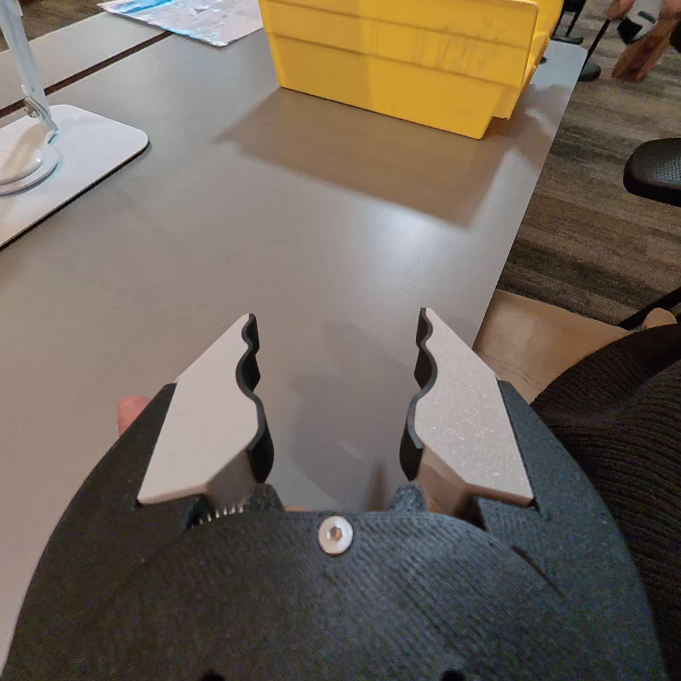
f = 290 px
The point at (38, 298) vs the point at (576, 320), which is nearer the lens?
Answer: The point at (38, 298)
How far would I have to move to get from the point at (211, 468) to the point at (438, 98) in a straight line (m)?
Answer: 0.386 m
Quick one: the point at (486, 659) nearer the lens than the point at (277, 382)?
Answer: Yes
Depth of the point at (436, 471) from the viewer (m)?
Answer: 0.067 m
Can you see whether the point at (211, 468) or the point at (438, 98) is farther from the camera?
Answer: The point at (438, 98)
